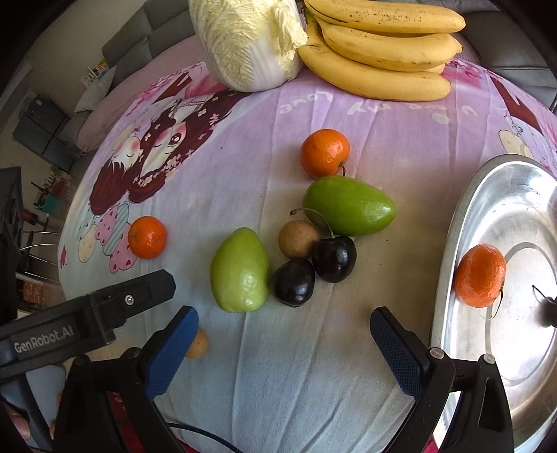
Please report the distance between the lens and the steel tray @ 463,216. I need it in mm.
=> About 84 millimetres
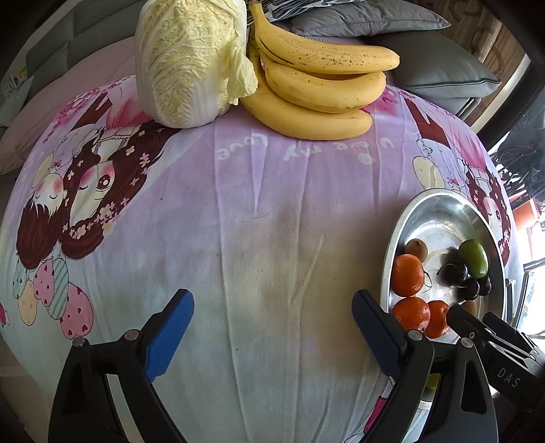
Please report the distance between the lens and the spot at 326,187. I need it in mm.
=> About 187 millimetres
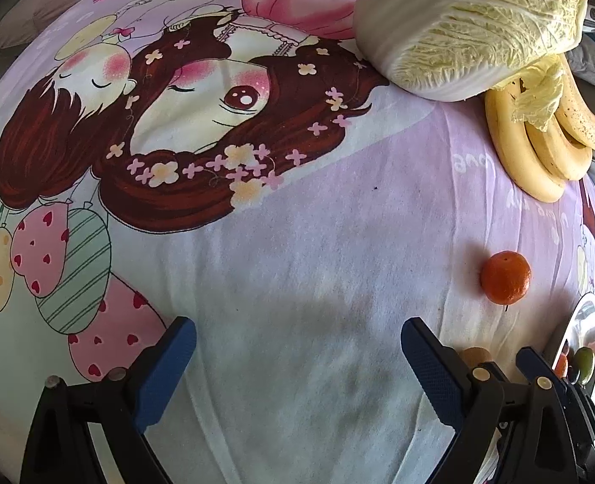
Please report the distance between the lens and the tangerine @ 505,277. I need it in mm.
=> About 118 millimetres
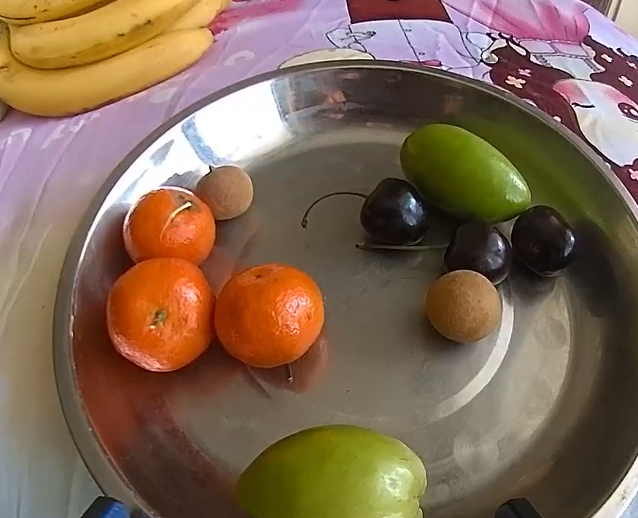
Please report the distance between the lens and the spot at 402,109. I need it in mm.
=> About 215 millimetres
